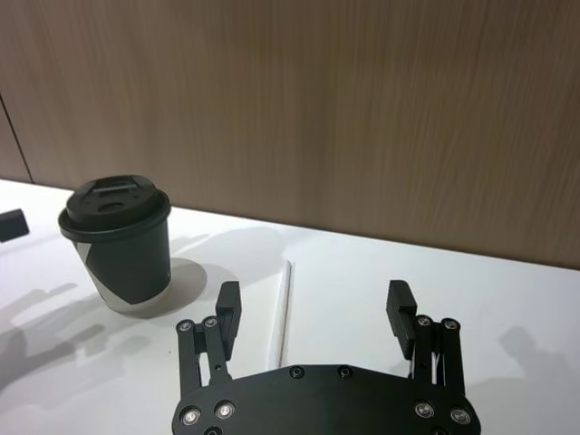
The picture puts the point at <298, 228> at a depth of 0.461 meters.
From the viewpoint of this photo, the point at <92, 212> is 0.275 meters away.
The range from the camera to the point at <236, 18> is 0.363 meters.
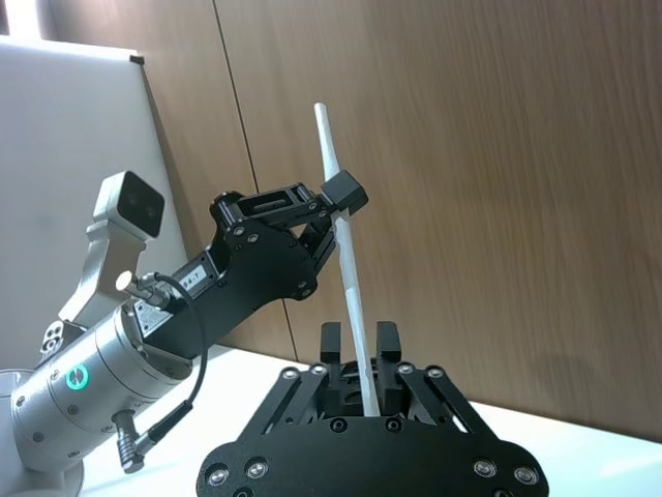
The picture puts the point at <508, 393> at a depth of 0.416 meters.
From the viewpoint of this photo, the point at <52, 440> is 0.216 meters away.
The range from the camera to the point at <257, 328> is 0.759 meters.
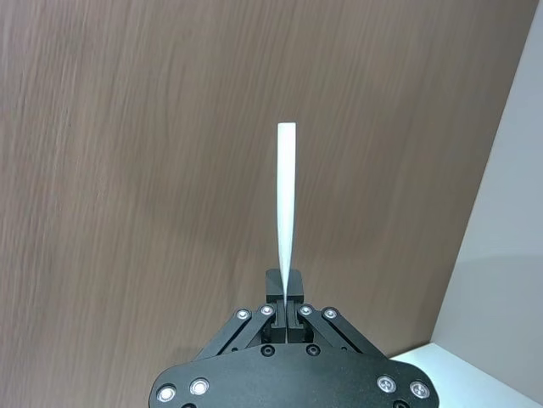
The picture puts the point at <281, 69> at a depth of 0.306 meters.
From the viewpoint of this photo, the point at <251, 261> is 0.352 meters away.
The range from the camera to the point at <161, 158> is 0.261 meters.
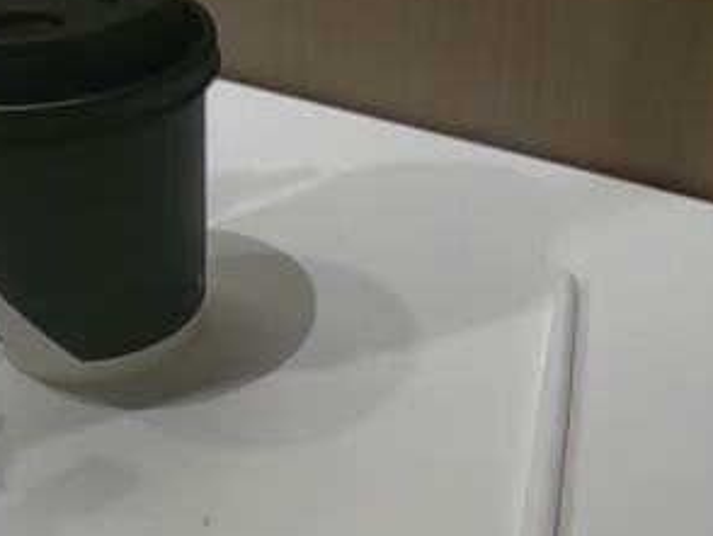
The picture puts the point at <44, 323> at a depth of 0.278 meters.
From the viewpoint of this photo, the point at <350, 30> is 0.423 meters away.
The range from the camera to the point at <449, 270> is 0.346 meters.
